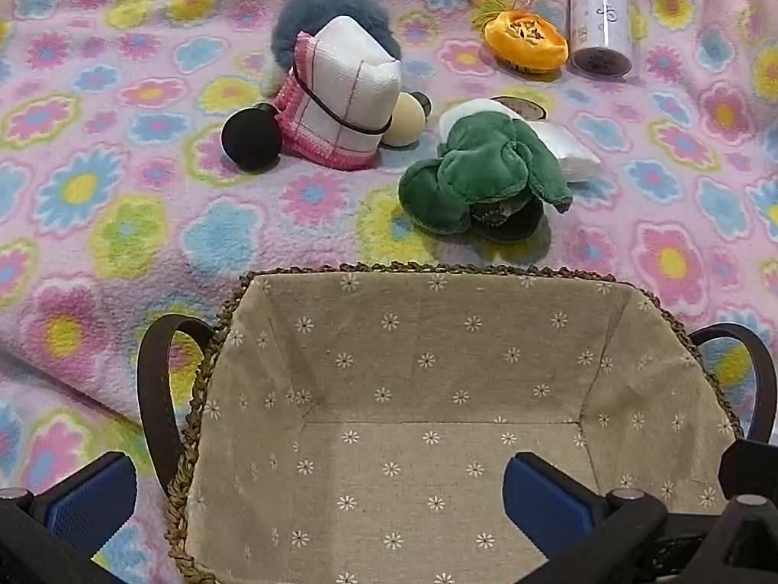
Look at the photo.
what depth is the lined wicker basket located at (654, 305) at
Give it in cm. 27.7 centimetres
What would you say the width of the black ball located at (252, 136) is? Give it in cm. 3.8 centimetres
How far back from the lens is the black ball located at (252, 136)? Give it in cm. 34.0 centimetres
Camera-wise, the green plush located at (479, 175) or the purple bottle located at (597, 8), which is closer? the green plush
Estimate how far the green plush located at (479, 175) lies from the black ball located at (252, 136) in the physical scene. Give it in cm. 14.7 centimetres
